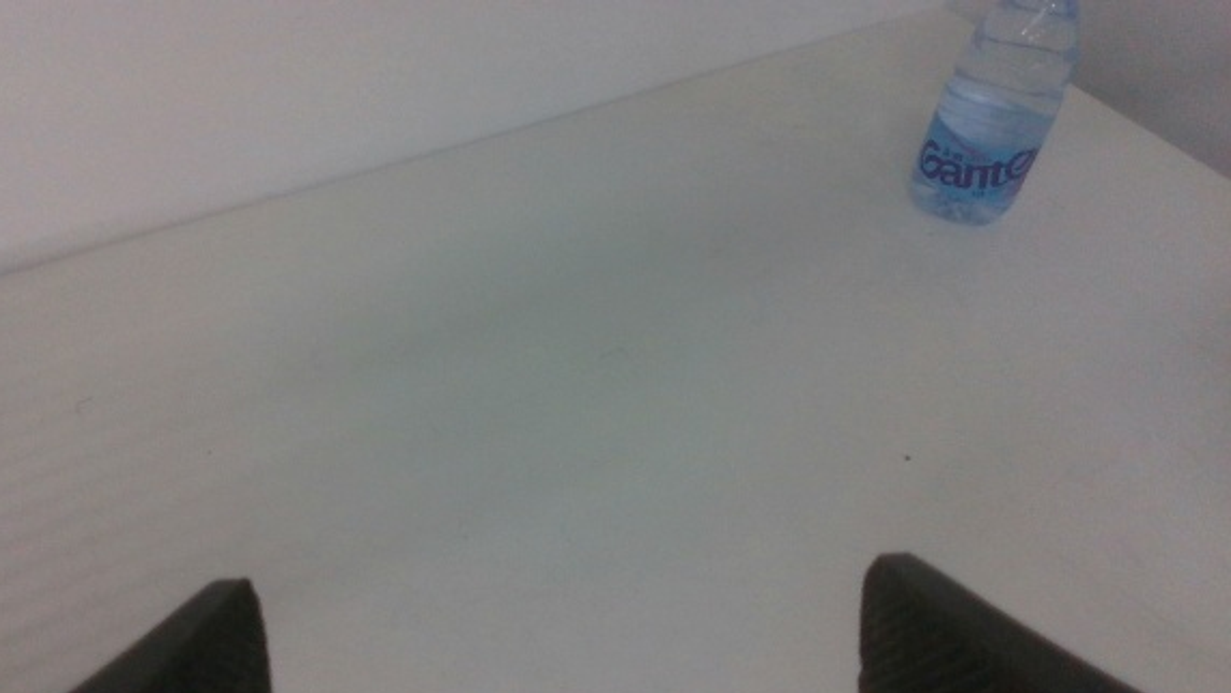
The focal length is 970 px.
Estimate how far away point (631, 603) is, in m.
0.443
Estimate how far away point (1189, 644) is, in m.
0.432
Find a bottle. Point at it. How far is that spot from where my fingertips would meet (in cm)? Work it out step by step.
Where the fingertips would meet: at (574, 641), depth ≈ 11.9 cm
Bottle: at (986, 130), depth ≈ 56.3 cm
Ahead = object depth - fingertip depth = 56.3 - 11.9 = 44.4 cm
Right of the fingertips ≈ 25.2 cm
Down from the fingertips ≈ -17.9 cm
Total distance = √(ahead² + right² + down²) = √(44.4² + 25.2² + (-17.9)²) = 54.1 cm
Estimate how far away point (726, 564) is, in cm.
46.1
